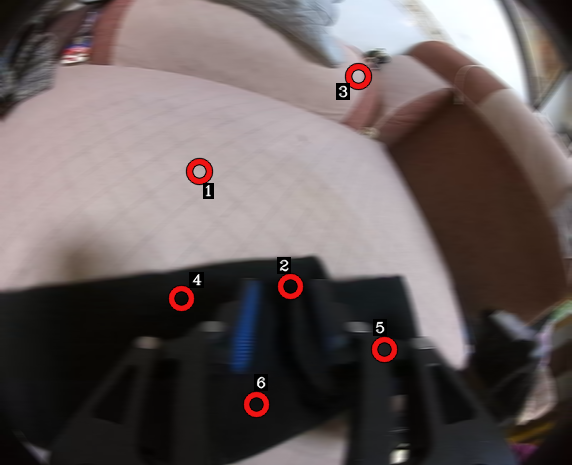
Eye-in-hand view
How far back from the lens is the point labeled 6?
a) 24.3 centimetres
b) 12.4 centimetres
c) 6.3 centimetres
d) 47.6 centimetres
b
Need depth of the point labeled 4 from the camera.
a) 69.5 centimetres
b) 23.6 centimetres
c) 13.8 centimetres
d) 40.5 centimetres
c
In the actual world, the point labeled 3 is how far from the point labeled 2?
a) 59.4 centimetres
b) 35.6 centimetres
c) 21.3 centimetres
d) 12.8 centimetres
a
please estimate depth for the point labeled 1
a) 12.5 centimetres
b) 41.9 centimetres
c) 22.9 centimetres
c
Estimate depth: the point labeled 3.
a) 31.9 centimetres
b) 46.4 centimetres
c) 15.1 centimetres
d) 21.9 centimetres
b
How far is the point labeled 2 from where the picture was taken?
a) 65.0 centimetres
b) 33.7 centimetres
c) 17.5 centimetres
c
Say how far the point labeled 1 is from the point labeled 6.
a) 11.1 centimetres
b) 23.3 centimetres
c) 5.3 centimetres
b
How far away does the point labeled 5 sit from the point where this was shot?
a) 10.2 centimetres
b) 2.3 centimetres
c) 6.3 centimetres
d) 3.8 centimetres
c
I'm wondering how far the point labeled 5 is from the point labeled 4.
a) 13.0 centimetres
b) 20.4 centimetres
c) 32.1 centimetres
a
